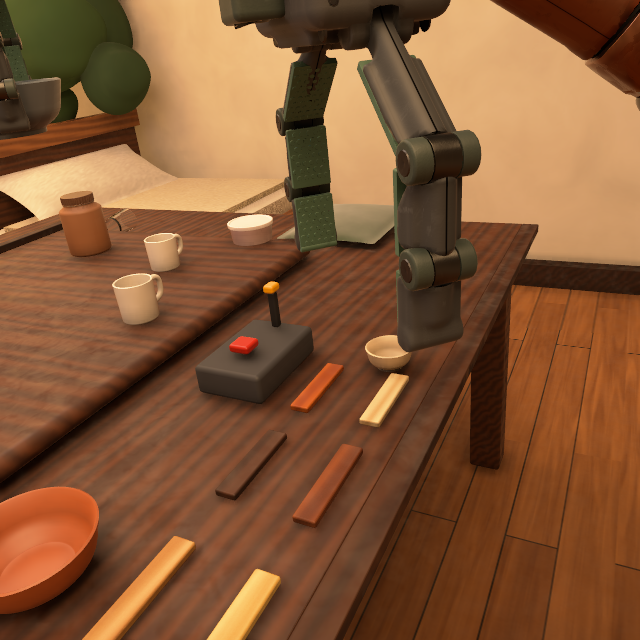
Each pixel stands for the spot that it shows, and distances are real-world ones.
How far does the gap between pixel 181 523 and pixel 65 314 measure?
0.65 metres

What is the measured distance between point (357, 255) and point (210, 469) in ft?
2.64

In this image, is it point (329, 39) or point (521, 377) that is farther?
point (521, 377)

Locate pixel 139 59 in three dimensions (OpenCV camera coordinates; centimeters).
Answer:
(-99.2, -143.2, 323.4)

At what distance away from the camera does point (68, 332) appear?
1086 millimetres

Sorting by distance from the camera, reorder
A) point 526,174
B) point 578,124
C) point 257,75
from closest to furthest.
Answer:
point 578,124
point 526,174
point 257,75

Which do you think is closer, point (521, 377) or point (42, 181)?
point (521, 377)

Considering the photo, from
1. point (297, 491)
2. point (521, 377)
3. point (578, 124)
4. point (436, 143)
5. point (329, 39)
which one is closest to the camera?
point (436, 143)

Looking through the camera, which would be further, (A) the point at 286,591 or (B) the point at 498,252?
(B) the point at 498,252

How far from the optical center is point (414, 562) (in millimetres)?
1506

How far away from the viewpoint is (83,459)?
807mm

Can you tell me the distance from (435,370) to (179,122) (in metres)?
3.12

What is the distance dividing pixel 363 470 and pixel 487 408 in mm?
1062

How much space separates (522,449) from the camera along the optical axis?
185.9 centimetres

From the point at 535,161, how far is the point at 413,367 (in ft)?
7.19

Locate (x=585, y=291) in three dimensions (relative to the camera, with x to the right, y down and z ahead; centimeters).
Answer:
(129.0, -13.8, 285.9)

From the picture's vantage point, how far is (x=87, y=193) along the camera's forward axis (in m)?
1.48

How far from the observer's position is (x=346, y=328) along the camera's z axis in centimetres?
109.1

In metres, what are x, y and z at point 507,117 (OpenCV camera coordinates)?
(0.877, -0.947, 2.750)

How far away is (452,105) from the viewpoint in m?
2.84

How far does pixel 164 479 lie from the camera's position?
29.62 inches

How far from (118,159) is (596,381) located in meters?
2.63

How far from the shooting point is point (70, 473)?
78.2 centimetres
